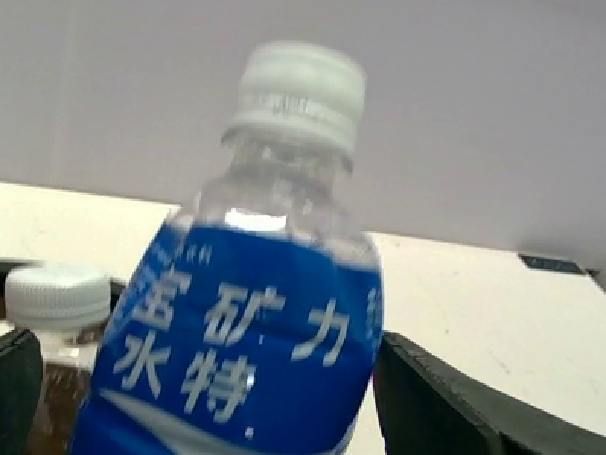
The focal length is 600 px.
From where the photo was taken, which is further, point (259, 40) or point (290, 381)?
point (259, 40)

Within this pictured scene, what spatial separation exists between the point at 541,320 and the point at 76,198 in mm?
580

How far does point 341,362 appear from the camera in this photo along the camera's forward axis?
117 millimetres

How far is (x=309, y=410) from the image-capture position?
0.365 feet

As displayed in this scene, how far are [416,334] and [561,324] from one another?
9.21 inches

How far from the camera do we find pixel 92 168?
64.5 centimetres

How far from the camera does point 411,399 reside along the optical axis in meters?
0.118

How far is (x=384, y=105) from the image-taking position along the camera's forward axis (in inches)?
27.67

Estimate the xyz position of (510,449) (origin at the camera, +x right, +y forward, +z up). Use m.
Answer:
(0.027, 0.079, -0.029)

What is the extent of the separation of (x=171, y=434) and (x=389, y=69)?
2.033 feet

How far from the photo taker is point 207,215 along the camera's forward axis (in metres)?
0.121

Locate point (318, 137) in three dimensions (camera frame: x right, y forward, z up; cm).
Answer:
(0.3, 13.5, 2.0)

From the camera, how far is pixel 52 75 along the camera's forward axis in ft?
1.890

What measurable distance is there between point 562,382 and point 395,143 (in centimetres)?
32.7

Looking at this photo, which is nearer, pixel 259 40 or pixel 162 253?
pixel 162 253

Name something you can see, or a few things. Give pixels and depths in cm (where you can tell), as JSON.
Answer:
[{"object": "blue-label bottle", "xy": [238, 376], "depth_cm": 10.7}, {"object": "white-capped bottle", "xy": [55, 297]}]

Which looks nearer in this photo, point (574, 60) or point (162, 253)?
point (162, 253)

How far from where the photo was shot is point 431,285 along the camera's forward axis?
0.754m
